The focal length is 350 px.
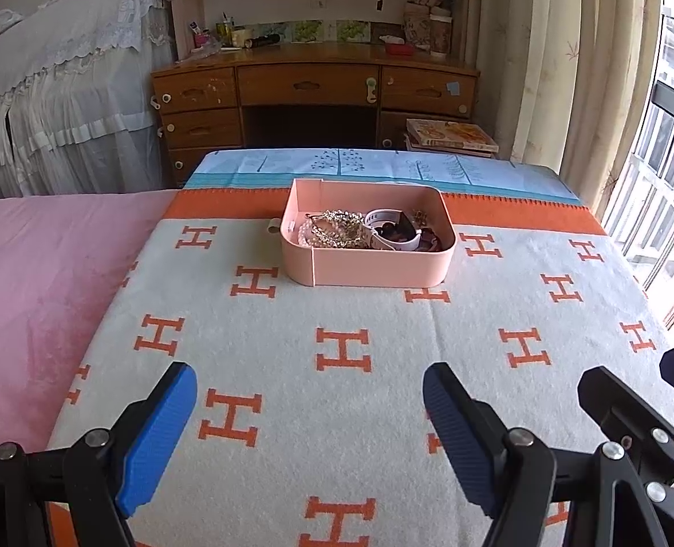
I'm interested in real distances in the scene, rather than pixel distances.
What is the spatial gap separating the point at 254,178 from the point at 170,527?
1.561 ft

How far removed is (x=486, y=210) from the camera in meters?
0.466

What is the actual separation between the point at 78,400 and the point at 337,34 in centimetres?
170.9

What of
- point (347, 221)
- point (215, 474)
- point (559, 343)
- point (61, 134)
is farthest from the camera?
point (61, 134)

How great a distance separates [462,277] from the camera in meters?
0.369

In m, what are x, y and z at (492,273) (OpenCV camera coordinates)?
(0.177, 0.001, 0.373)

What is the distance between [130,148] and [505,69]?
4.578ft

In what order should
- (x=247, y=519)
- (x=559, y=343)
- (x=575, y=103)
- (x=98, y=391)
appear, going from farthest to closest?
1. (x=575, y=103)
2. (x=559, y=343)
3. (x=98, y=391)
4. (x=247, y=519)

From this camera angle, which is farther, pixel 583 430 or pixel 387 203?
pixel 387 203

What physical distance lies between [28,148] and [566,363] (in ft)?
6.400

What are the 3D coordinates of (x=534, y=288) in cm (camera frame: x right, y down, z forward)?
(22.6, 1.7, 35.6)

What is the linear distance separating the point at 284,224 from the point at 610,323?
15.46 inches

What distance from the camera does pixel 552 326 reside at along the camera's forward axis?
0.316 meters

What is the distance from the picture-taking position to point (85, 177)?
4.039 feet

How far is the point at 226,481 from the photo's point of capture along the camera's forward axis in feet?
0.702

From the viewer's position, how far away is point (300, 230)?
0.409m

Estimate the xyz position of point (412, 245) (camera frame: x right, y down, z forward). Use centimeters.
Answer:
(7.9, -2.9, 35.9)

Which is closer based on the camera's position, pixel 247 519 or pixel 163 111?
pixel 247 519

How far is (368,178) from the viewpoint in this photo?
0.524 meters

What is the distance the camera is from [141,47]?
1033mm

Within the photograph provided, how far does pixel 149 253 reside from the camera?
39.2cm

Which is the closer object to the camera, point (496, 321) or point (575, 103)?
point (496, 321)

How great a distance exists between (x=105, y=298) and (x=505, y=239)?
24.55 inches
